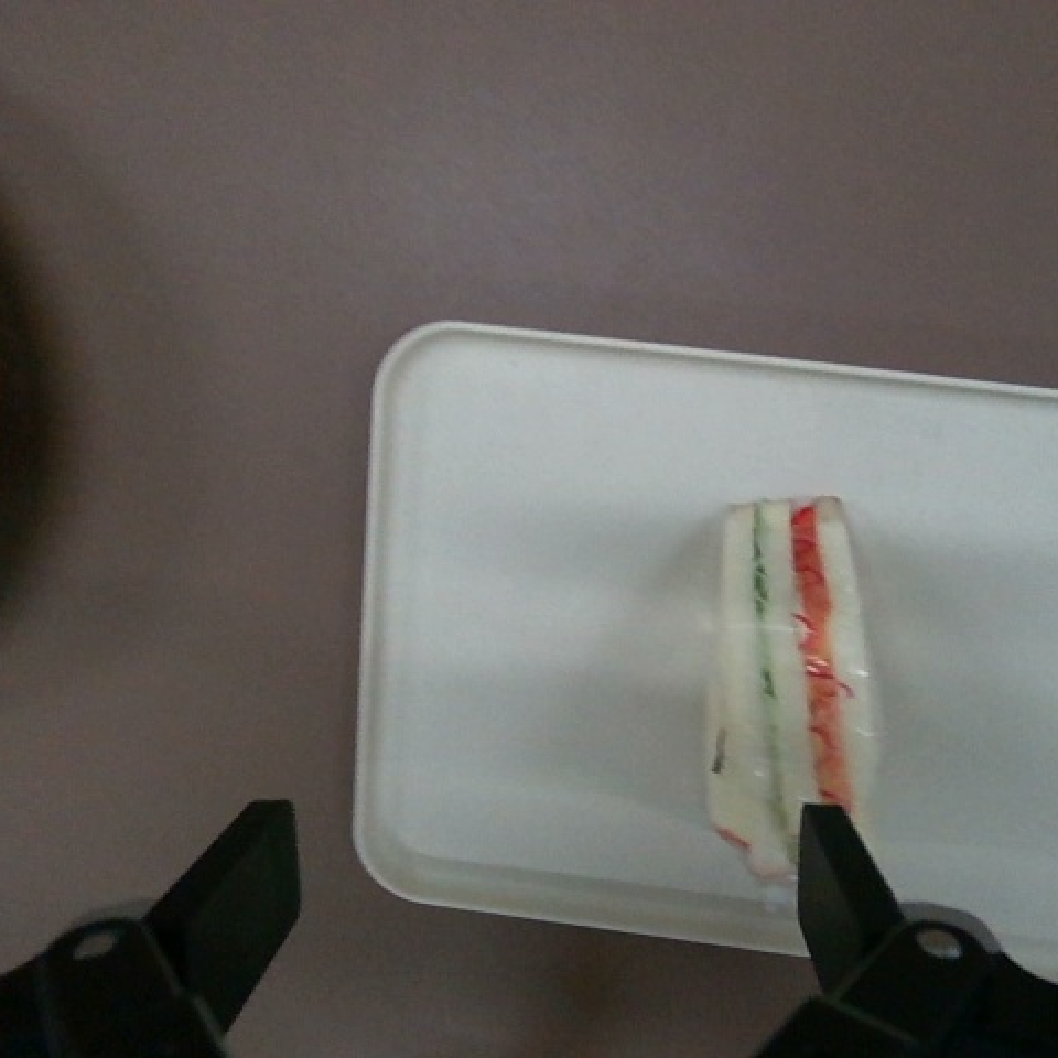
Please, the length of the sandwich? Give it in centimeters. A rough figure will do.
15
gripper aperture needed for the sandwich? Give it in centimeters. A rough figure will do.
6
